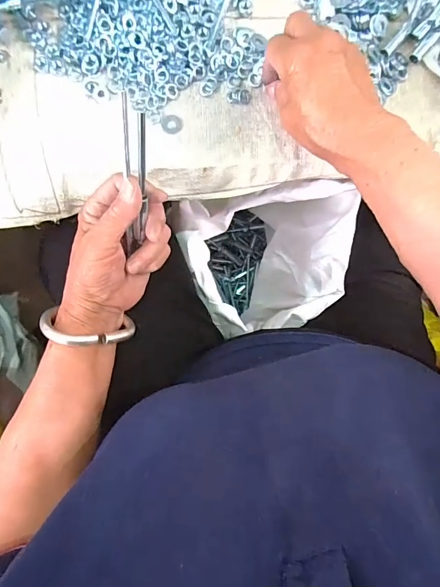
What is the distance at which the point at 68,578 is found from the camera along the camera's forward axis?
0.634ft

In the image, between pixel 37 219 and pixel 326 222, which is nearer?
pixel 37 219

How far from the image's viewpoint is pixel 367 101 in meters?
0.29

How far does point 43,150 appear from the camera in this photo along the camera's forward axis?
343 millimetres

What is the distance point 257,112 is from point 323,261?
8.96 inches

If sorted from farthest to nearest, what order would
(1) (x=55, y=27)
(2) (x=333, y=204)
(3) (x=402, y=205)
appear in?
(2) (x=333, y=204) → (1) (x=55, y=27) → (3) (x=402, y=205)

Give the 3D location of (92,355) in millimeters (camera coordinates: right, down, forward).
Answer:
(-112, 54, 331)

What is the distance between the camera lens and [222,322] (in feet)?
1.76

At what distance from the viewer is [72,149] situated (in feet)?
1.14

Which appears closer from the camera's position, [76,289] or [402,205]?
[402,205]

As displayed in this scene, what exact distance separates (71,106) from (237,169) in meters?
0.17

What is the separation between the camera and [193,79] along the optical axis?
14.14 inches

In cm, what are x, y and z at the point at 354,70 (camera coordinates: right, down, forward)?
(10.4, -17.3, 29.2)

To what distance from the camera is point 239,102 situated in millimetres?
363

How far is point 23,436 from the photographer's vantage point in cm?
29.4

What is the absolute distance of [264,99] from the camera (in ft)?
1.20

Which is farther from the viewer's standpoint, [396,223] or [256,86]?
[256,86]

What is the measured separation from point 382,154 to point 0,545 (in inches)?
15.56

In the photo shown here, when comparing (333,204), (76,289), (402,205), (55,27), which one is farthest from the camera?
(333,204)

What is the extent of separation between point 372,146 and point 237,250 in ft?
1.66

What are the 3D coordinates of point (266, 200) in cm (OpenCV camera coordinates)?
(6.0, -11.9, 48.2)

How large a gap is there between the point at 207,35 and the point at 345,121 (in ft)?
0.57

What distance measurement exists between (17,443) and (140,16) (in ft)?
1.26
